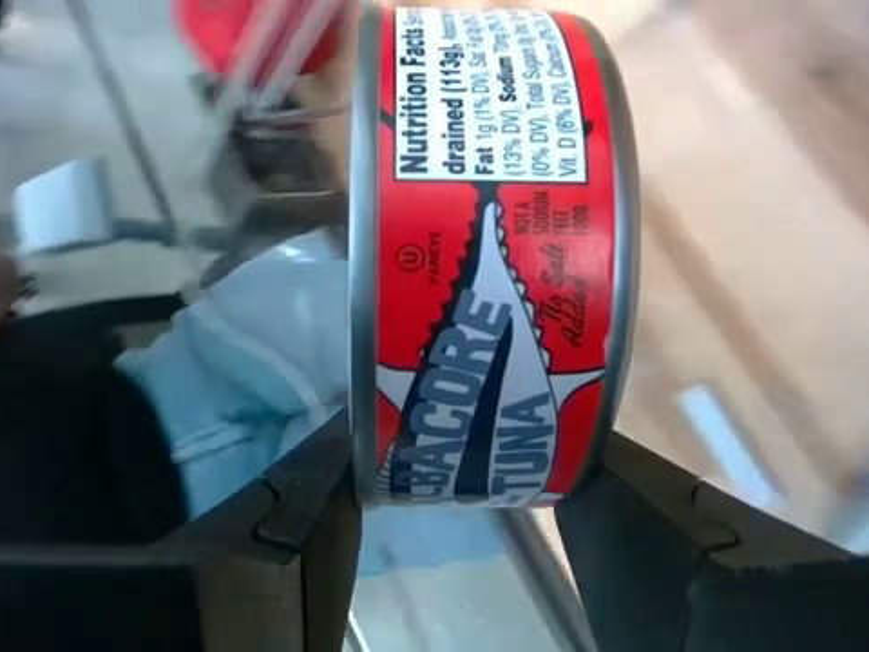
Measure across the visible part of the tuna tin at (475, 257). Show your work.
Physical span ≈ 3.4 cm
Edge pixels: (348, 257), (636, 257)
Span in the image = 636 - 348 = 288 px
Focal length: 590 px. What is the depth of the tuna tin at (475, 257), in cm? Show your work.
Depth = focal length × physical span / span in the image = 590 × 3.4 / 288 = 7.0 cm
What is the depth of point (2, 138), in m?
3.20
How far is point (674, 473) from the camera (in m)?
0.07
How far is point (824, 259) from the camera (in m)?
0.15
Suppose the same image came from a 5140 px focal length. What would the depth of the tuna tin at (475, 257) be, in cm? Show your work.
Depth = focal length × physical span / span in the image = 5140 × 3.4 / 288 = 60.7 cm
